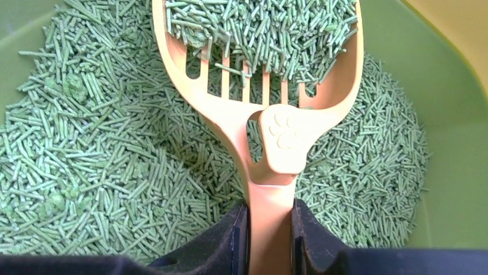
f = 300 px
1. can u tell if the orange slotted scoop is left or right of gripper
That's right.
